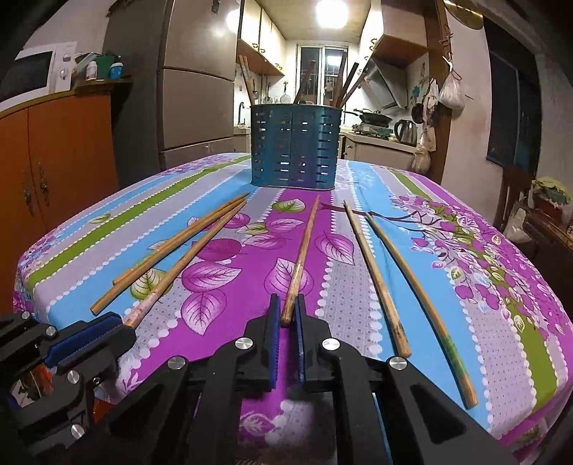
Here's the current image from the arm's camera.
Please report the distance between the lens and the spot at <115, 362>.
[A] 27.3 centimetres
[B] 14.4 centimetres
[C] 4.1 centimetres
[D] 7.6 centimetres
D
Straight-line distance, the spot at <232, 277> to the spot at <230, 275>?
0.2 centimetres.
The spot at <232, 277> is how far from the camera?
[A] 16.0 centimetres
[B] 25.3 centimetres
A
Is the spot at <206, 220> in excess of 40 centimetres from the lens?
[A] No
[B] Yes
A
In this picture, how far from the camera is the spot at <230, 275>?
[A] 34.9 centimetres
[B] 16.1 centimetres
B
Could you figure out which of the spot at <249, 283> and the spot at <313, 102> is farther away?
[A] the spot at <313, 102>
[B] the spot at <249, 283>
A
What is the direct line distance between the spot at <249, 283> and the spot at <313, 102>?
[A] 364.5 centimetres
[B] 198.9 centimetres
A
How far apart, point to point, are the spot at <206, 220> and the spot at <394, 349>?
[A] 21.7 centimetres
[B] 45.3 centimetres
A
